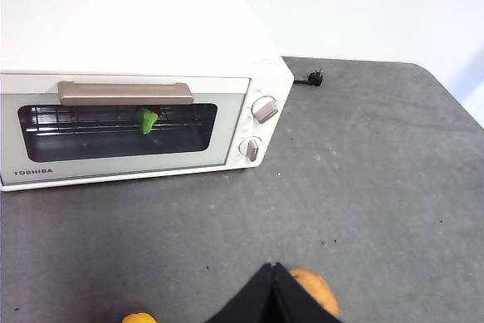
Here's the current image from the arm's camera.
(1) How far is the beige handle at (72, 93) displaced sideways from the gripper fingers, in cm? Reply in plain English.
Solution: With respect to the gripper tips, the lateral displacement of the beige handle at (72, 93) is 19.6 cm to the left.
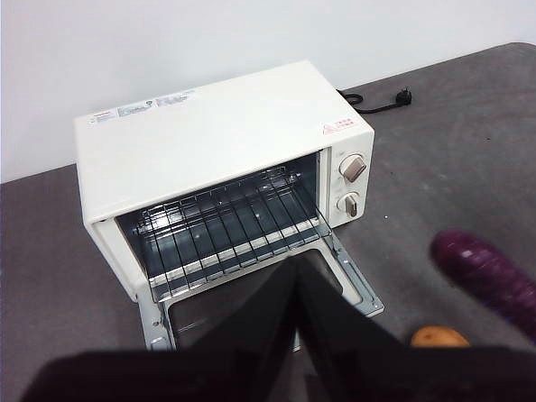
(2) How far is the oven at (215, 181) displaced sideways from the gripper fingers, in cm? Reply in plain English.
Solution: With respect to the gripper tips, the lateral displacement of the oven at (215, 181) is 9.3 cm to the left.
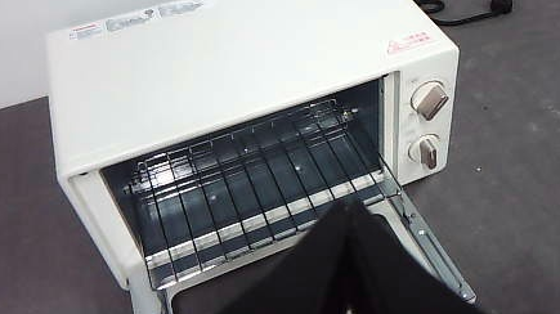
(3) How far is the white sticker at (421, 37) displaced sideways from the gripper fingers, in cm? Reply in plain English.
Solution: With respect to the gripper tips, the lateral displacement of the white sticker at (421, 37) is 6.9 cm to the right.
